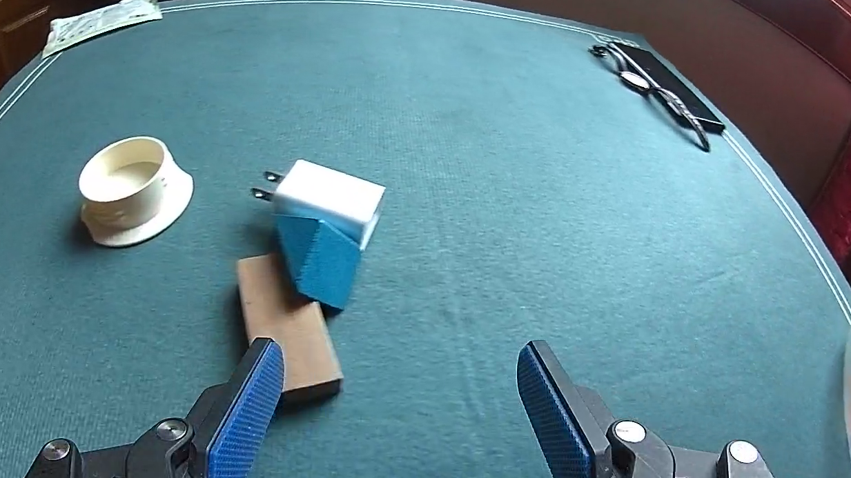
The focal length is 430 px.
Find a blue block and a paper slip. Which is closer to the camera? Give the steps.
Blue block: pixel (320, 263), depth ≈ 15.3 cm
Paper slip: pixel (103, 21), depth ≈ 34.9 cm
Comparison: 15.3 < 34.9
Answer: blue block
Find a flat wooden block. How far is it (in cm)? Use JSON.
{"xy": [286, 331], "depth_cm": 14.3}
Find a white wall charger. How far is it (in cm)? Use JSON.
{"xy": [331, 201], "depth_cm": 17.8}
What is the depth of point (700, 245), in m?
0.219
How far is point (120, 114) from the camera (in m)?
0.245
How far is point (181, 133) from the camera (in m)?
0.235
